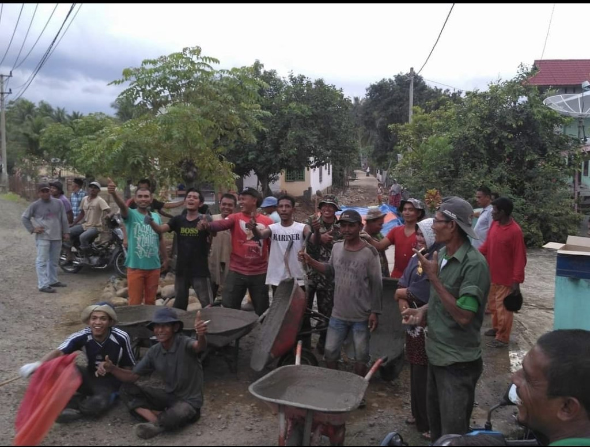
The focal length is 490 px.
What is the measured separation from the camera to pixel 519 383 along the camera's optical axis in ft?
6.46

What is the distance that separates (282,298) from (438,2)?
11.2 feet

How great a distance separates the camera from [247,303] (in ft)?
23.4

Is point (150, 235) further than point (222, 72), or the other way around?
point (222, 72)

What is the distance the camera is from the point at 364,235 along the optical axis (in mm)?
4703

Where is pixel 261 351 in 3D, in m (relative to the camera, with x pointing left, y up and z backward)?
(0.32, -1.22, -4.70)

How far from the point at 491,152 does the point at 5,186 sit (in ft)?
107

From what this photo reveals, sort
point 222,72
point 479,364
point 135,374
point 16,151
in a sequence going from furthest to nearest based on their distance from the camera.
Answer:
point 16,151, point 222,72, point 135,374, point 479,364

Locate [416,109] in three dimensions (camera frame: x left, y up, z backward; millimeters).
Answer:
(-5162, 4821, -20844)

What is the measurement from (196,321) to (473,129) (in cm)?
1188

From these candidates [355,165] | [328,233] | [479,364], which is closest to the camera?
[479,364]

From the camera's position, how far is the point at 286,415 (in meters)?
3.26

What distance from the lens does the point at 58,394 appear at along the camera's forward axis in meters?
3.12

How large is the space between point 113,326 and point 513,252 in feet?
14.4

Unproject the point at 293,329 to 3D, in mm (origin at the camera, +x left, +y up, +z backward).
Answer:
(14, -996, -4637)

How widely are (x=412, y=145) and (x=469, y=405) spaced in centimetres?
1684

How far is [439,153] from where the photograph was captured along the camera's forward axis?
47.1 ft

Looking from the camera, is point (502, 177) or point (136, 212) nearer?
point (136, 212)

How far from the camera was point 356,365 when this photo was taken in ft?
14.7

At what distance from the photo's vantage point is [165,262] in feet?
21.0

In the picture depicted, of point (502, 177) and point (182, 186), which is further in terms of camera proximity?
point (502, 177)

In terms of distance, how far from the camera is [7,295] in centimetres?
820

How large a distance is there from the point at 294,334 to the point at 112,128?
6.79 metres
